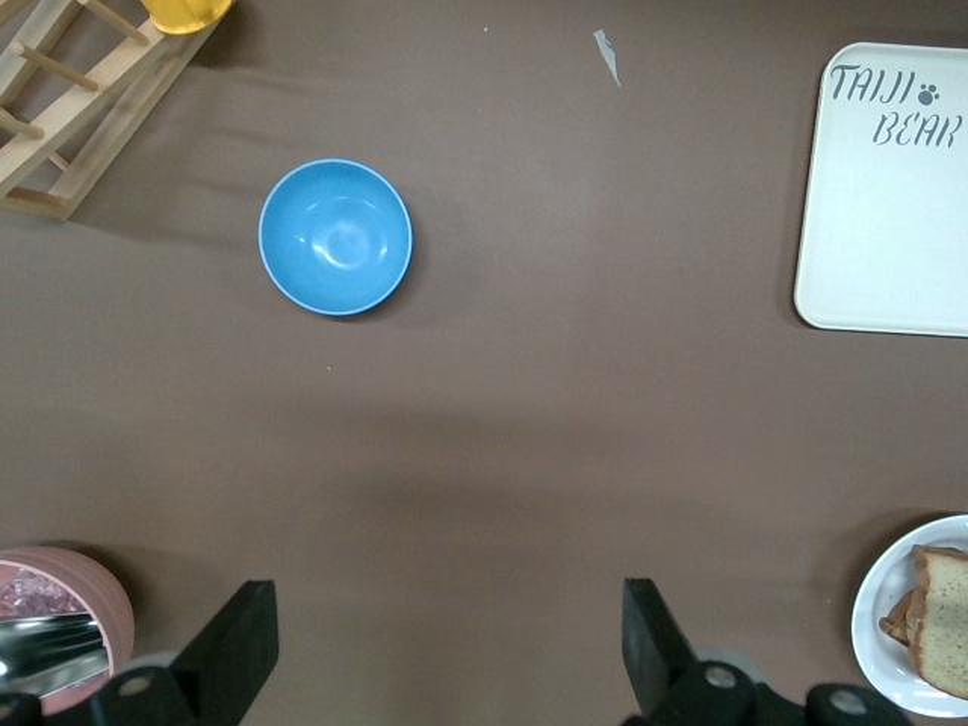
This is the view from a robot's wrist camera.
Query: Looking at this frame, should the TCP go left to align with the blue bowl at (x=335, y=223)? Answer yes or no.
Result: yes
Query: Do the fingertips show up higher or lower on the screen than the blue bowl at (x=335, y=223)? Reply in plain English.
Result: The fingertips are lower in the picture.
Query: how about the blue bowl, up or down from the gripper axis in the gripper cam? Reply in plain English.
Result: In the wrist camera image, pointing straight at the blue bowl requires the gripper to move up.
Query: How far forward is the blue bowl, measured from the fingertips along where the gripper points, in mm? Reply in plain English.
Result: The approach-axis offset between the TCP and the blue bowl is 397 mm.
